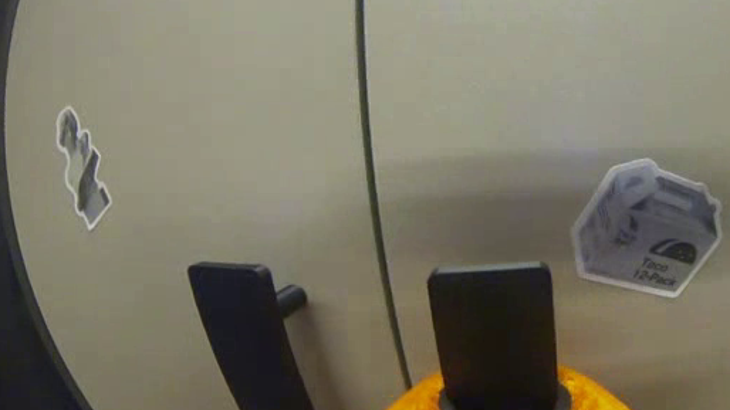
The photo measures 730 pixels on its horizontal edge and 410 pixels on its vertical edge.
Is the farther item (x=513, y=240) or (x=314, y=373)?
(x=314, y=373)

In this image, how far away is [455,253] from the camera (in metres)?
0.14

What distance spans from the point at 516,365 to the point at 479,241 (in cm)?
4.7

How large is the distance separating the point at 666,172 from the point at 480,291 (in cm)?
7.3

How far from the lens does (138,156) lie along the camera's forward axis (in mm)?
181

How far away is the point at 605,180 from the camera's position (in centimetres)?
12.3

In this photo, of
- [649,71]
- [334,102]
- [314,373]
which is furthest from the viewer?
[314,373]

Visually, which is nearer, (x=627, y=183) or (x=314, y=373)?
(x=627, y=183)

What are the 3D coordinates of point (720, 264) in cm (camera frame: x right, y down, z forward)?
(11.5, 2.6, 11.6)

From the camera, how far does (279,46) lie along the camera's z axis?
15.0cm

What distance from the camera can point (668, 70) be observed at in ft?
0.36

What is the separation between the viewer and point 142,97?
175 millimetres

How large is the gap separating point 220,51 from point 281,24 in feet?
0.09

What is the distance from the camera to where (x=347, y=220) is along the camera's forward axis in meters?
0.15

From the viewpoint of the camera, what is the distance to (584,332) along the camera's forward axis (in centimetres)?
13.5

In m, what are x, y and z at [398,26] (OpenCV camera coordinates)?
(0.008, -0.063, 0.134)

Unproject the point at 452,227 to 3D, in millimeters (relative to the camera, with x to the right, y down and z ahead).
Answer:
(27, 8, 141)

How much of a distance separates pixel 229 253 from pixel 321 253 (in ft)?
0.13

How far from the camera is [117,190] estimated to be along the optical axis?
189 mm

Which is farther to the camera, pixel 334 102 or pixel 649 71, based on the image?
pixel 334 102

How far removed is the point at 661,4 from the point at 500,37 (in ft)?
0.17

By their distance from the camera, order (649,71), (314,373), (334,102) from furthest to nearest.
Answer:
(314,373)
(334,102)
(649,71)
